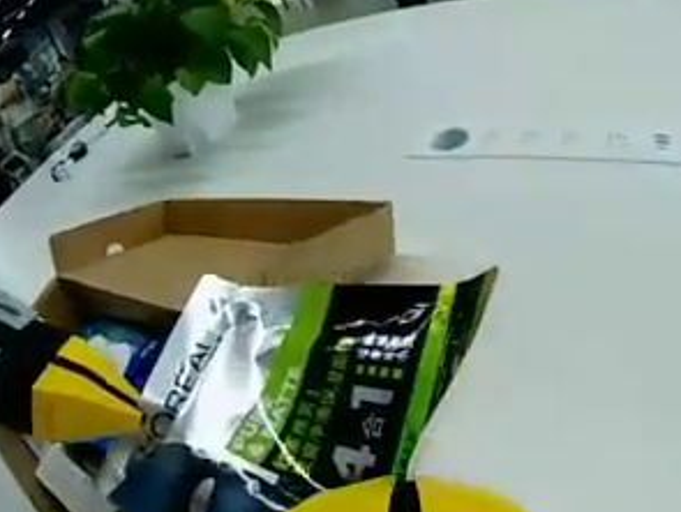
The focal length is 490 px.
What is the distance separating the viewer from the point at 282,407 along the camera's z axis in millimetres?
170

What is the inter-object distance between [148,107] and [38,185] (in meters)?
0.973

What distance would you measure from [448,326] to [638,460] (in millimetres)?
145

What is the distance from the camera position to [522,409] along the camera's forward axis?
246 mm

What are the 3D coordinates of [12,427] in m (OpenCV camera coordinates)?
(-0.138, 0.068, 0.158)

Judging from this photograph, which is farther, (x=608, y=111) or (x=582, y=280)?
(x=608, y=111)

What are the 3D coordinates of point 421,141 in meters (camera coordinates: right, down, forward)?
(0.084, -0.122, 0.504)

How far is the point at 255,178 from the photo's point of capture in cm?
60.2

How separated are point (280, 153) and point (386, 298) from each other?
0.489 m

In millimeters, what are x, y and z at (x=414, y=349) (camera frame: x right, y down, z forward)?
(23, 30, 153)

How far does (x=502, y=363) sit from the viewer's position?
0.274 metres

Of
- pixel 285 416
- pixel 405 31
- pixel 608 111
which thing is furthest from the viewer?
pixel 405 31

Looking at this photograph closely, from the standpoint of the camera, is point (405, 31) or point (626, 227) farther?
point (405, 31)

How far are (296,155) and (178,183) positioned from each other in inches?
8.62

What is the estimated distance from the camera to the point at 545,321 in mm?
282

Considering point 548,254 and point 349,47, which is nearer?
point 548,254

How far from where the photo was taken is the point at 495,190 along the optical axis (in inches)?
15.59

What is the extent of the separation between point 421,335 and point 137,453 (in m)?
0.129

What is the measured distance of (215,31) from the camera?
62.3cm

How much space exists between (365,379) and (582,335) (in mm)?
172

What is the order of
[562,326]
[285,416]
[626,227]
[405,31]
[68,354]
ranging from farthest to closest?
[405,31]
[626,227]
[562,326]
[68,354]
[285,416]

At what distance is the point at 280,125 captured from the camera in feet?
2.315

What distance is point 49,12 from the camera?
4926 mm
